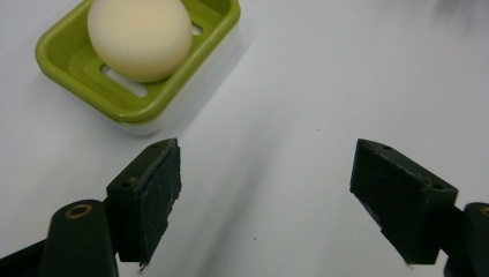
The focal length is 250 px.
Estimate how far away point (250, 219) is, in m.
0.18
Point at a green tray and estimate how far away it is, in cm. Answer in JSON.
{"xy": [70, 62], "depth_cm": 17.9}
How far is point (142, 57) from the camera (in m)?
0.16
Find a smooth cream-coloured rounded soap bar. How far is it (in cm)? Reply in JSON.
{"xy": [140, 29], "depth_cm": 15.7}
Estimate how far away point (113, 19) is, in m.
0.16
